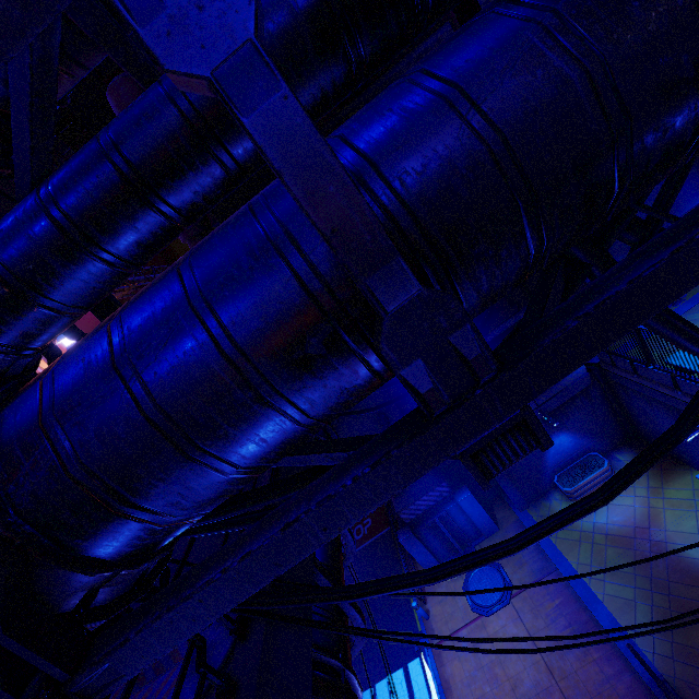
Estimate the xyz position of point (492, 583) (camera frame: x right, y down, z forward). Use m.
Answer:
(5.99, 9.85, 14.70)

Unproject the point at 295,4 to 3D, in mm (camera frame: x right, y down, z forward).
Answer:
(-292, -1860, 1887)

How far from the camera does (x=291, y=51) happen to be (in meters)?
1.95

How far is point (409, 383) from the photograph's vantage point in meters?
1.47

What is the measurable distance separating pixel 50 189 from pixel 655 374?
1561 cm

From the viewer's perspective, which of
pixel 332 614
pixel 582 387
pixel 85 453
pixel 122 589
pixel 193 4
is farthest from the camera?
pixel 582 387

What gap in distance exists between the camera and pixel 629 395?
14094 millimetres

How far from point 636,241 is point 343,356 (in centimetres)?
262

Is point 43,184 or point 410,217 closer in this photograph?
point 410,217

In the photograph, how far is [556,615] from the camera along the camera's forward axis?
1259 cm

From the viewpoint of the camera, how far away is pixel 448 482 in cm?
1708

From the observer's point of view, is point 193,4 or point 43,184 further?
point 43,184

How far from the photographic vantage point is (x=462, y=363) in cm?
147

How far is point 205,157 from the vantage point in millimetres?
2088

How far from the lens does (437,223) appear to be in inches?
60.9

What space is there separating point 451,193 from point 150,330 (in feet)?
5.04

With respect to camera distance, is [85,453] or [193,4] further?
[85,453]

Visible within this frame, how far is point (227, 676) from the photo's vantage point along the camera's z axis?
2.80m

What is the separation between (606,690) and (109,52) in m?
17.1

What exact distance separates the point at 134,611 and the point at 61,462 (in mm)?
872

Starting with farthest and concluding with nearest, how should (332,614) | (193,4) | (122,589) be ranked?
(332,614)
(122,589)
(193,4)

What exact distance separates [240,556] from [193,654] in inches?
126

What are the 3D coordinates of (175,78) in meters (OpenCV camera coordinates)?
(-0.57, -0.88, 1.14)
